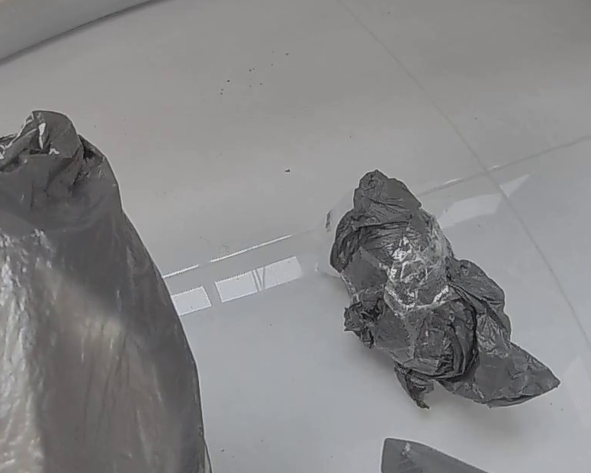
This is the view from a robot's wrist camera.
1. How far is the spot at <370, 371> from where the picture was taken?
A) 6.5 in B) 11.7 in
B
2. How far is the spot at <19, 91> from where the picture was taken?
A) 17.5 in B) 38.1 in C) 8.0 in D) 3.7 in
A
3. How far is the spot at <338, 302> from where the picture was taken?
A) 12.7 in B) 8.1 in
A
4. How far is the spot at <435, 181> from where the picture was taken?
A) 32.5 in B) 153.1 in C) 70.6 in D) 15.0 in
D
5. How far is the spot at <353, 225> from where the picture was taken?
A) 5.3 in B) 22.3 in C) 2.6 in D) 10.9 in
D
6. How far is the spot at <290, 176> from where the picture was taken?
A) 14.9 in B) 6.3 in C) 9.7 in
A
